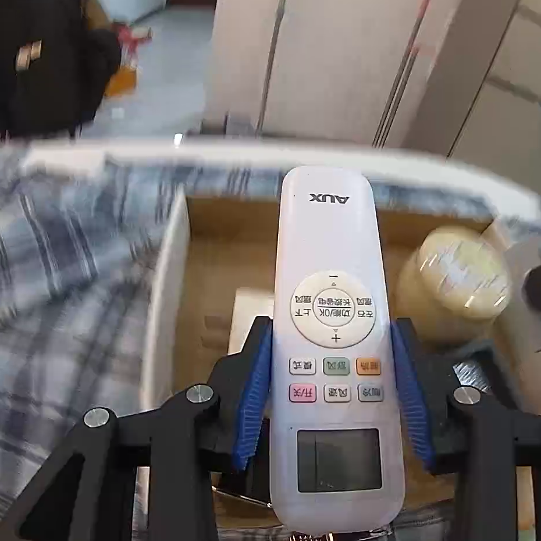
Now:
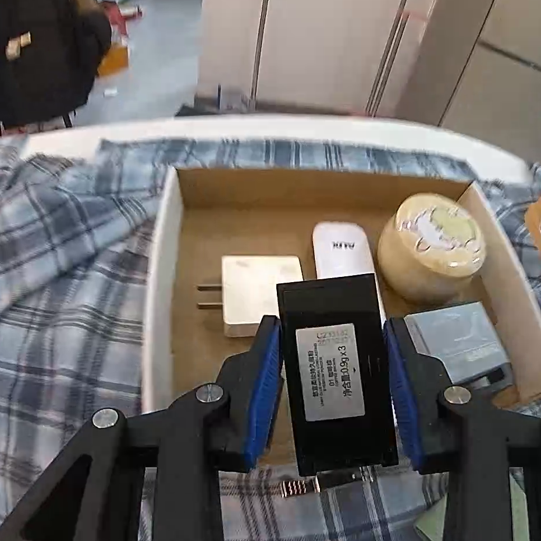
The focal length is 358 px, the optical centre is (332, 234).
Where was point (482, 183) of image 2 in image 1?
[501, 222]
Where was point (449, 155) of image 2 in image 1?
[465, 191]
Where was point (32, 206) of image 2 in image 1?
[28, 222]
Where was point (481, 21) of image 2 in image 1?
[491, 56]
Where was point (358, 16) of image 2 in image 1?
[367, 49]
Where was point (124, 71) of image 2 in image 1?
[131, 93]
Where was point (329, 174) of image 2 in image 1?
hidden
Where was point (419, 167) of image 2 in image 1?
[435, 204]
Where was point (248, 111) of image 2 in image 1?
[257, 139]
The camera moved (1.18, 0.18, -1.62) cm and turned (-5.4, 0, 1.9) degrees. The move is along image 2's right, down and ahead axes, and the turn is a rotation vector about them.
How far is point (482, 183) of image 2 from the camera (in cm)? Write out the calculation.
Same point in image 1: (501, 222)
Lens distortion: too large to triangulate
Depth: about 35.0 cm
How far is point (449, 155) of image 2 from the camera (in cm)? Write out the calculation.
Same point in image 1: (465, 191)
Lens distortion: too large to triangulate
Depth: about 38.9 cm
